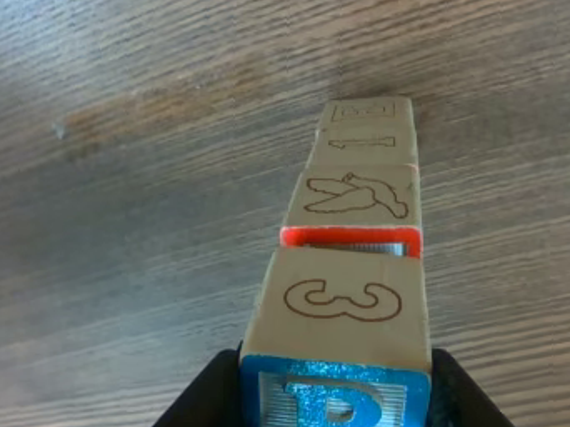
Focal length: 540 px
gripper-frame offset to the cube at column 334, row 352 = right by 0.000 m, then up by 0.012 m, then back by 0.007 m
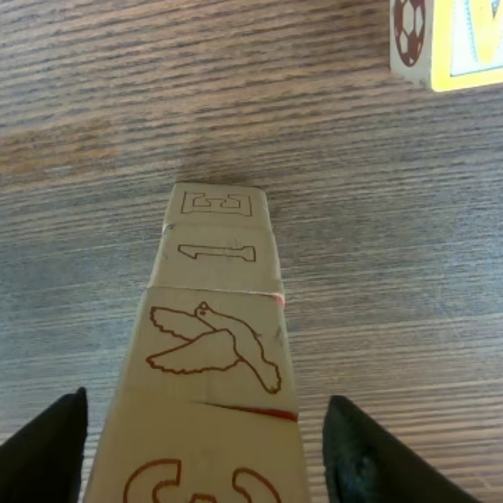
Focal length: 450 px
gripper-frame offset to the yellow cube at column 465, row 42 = right by 0.057 m, then up by 0.072 m, then forward by 0.036 m
